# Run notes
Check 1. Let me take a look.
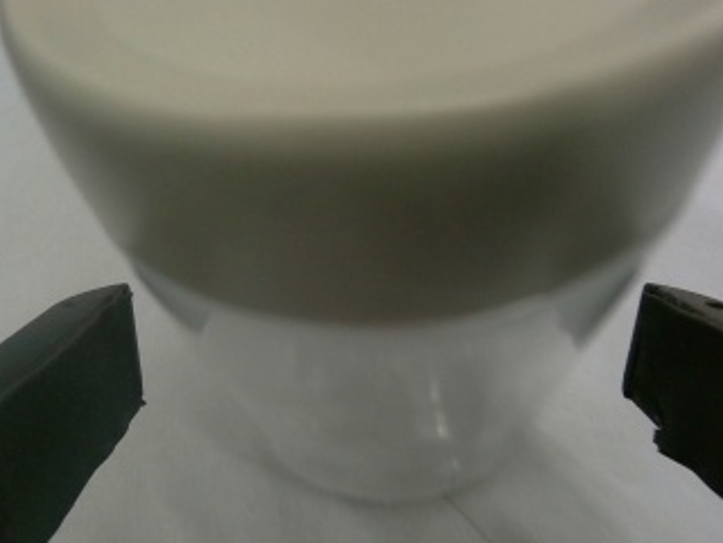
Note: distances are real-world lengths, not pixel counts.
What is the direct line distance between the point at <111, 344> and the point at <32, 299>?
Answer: Around 111 mm, point to point.
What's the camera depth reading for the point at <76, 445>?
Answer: The point at <76, 445> sits about 68 mm away.
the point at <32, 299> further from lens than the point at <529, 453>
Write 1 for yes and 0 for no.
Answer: 1
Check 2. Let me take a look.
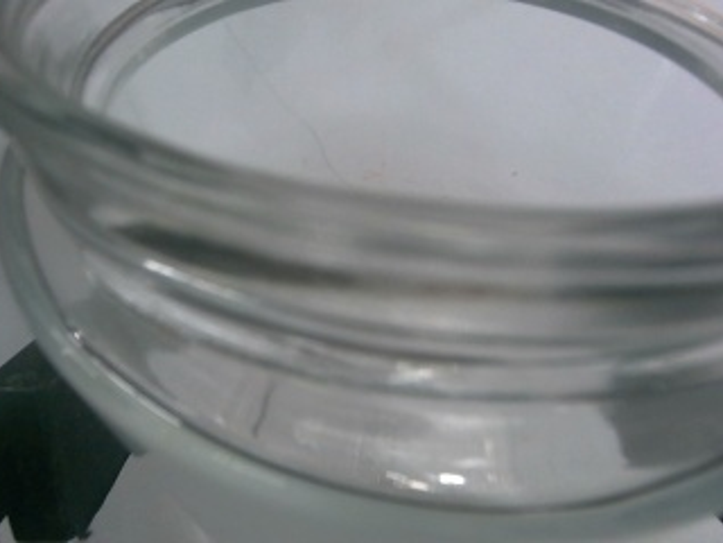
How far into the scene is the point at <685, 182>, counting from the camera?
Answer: Around 278 mm.
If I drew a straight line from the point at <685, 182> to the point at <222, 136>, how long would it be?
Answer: Roughly 260 mm.
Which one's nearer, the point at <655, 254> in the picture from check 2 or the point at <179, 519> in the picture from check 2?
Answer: the point at <179, 519> in the picture from check 2
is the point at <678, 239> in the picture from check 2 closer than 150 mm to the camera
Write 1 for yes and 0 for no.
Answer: 0
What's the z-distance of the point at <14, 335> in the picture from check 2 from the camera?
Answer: 199 mm or so.
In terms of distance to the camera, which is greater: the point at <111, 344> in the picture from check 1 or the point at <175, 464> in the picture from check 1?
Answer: The point at <175, 464> in the picture from check 1 is the farther one.
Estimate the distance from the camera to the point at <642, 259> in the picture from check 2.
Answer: Roughly 245 mm from the viewpoint.
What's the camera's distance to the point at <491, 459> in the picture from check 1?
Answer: Depth: 125 mm.
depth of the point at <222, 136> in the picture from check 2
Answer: That's 281 mm.
